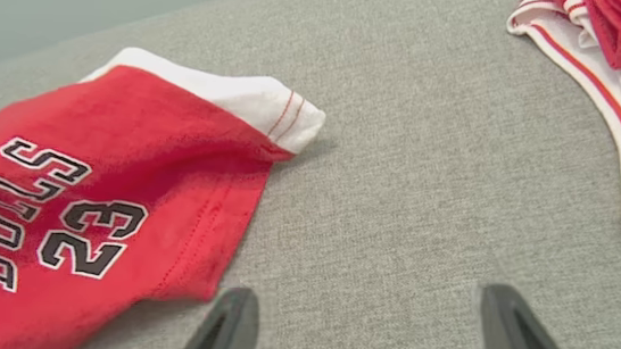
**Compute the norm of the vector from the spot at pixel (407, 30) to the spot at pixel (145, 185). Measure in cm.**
16.8 centimeters

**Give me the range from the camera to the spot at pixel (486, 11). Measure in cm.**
30.7 centimeters

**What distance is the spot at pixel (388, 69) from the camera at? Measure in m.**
0.285 meters

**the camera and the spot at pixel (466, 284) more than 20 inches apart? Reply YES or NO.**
NO

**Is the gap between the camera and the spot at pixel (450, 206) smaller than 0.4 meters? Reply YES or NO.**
YES

